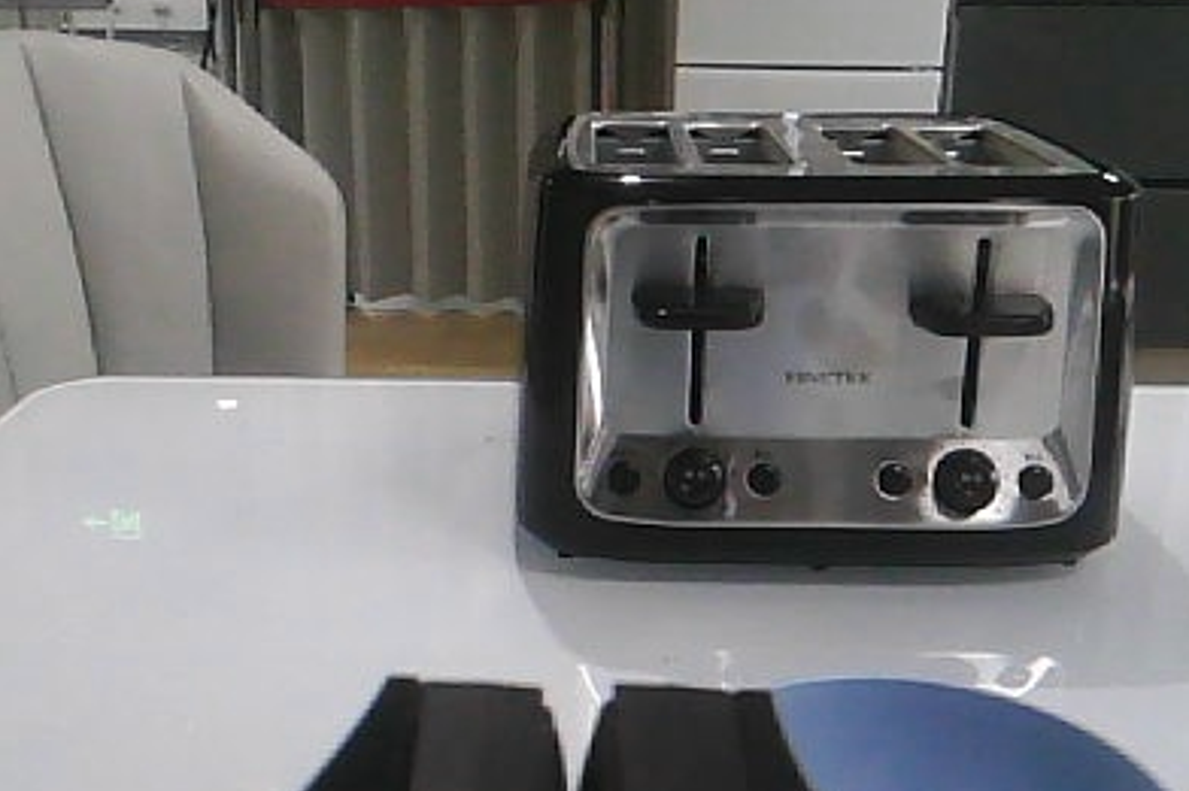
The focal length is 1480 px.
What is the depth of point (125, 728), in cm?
52.6
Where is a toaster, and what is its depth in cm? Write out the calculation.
Pixel: (823, 340)
Opposite edges: (525, 332), (1128, 345)
Size in the image = sqrt((1128 - 525)**2 + (345 - 332)**2) = 603 px
Physical size ~ 25.3 cm
Distance from the camera = focal length * physical size / size in the image = 1480 * 25.3 / 603 = 62.1 cm
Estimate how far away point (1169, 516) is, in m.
0.727
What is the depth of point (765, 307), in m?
0.614
